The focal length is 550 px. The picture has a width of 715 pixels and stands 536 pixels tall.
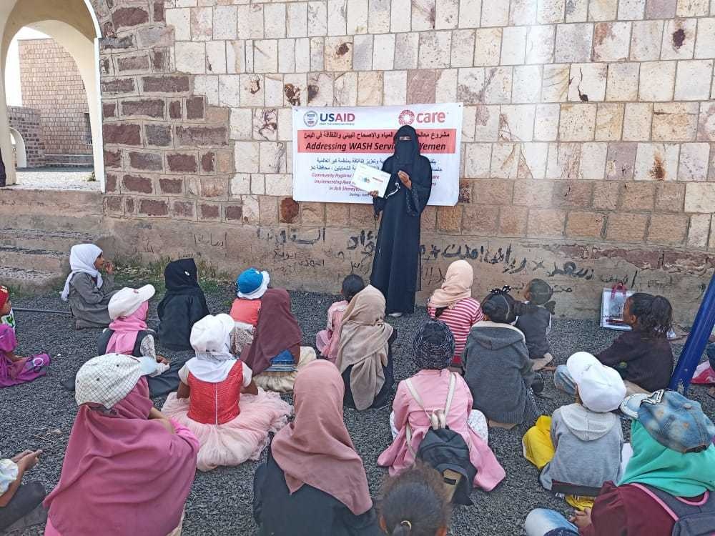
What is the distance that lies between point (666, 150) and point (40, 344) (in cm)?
564

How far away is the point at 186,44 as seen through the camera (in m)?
6.12

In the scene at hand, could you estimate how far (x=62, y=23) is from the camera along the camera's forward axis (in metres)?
9.56

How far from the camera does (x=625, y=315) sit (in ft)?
11.4

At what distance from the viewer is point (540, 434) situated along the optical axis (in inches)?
115

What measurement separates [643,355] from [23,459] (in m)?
3.34

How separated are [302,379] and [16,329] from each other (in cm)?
414

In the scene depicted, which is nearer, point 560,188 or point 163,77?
point 560,188

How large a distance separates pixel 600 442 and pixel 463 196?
132 inches

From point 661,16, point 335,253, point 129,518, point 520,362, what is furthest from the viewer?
point 335,253

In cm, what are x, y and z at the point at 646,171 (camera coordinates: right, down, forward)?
(260, -87, 500)

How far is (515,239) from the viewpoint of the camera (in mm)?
5441

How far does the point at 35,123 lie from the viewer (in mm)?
17531

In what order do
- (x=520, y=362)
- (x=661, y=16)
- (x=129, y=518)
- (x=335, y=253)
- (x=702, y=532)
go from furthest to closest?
(x=335, y=253) > (x=661, y=16) > (x=520, y=362) > (x=129, y=518) > (x=702, y=532)

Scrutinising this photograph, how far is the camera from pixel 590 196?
518 centimetres

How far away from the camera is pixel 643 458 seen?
1.79m

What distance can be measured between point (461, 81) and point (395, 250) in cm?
174

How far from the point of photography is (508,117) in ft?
17.2

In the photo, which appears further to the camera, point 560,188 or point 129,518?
point 560,188

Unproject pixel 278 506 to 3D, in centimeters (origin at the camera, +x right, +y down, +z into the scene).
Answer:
(-28, 84, 195)

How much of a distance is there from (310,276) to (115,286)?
2.19m

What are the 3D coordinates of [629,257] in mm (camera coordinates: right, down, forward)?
(2533, -97, 5164)

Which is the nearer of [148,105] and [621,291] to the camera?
[621,291]
